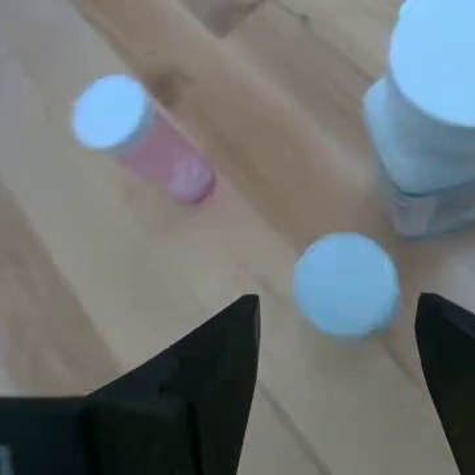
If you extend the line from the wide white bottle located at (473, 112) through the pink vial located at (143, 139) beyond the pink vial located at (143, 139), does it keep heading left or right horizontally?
Left.
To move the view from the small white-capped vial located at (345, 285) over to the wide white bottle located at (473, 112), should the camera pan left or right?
Right.
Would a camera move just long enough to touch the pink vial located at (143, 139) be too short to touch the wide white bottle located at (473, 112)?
No.
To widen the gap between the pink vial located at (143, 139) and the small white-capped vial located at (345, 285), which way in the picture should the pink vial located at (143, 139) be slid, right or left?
Left.
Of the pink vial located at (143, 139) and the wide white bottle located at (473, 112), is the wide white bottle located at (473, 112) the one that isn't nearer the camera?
No.
